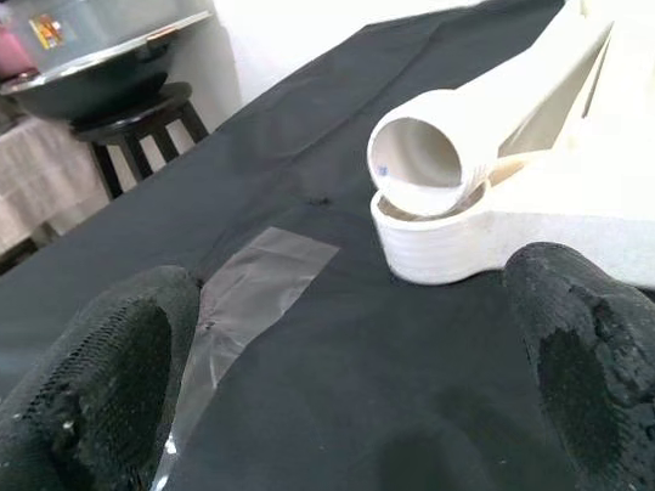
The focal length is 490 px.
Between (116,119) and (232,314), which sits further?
(116,119)

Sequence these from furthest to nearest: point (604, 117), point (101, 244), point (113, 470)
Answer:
point (101, 244)
point (604, 117)
point (113, 470)

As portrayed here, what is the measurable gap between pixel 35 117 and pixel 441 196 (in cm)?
82.6

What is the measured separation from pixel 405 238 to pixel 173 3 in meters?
0.771

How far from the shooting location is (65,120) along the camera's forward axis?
819mm

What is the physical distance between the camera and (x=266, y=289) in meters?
0.276

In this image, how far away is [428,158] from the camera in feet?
0.789

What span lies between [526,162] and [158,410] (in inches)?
8.16

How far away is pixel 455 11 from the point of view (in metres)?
0.728

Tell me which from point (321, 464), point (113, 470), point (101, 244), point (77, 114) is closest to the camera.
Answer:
point (113, 470)

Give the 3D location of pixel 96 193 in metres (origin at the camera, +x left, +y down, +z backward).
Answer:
(0.472, -0.105, -0.982)

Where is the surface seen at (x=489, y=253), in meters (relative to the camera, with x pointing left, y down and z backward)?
(-0.074, 0.004, -0.228)

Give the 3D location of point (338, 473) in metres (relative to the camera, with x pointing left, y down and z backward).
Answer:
(-0.004, 0.081, -0.179)

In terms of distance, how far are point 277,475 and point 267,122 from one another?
1.383 feet

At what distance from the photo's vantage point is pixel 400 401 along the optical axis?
0.196 m

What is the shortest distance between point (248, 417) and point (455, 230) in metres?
0.121

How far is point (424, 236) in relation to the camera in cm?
22.5

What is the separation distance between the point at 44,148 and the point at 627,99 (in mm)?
933

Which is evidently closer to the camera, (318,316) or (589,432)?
(589,432)

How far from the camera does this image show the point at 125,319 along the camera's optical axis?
0.073m

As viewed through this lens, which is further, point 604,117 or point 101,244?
point 101,244

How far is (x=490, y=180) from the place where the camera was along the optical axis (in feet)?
0.770

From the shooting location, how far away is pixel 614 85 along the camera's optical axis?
0.937 feet
